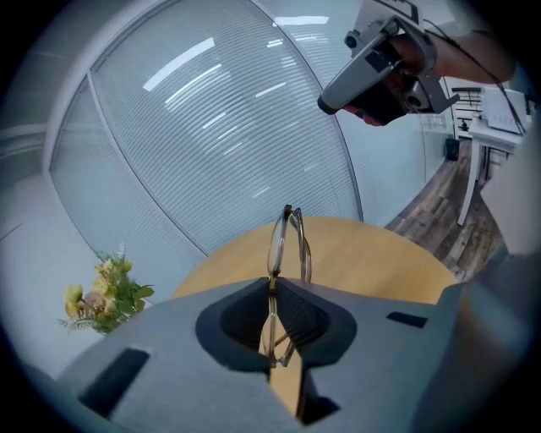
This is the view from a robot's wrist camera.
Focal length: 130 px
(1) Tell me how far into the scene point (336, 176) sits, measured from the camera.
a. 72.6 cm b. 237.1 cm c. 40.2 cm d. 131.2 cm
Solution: a
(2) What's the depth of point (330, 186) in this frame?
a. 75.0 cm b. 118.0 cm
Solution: a
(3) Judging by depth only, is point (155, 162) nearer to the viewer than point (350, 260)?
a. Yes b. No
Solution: b
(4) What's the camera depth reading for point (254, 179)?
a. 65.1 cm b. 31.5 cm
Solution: a
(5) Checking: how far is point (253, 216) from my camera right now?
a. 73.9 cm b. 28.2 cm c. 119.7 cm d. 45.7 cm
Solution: a
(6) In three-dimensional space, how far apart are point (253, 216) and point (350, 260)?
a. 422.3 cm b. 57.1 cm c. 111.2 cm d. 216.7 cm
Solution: b
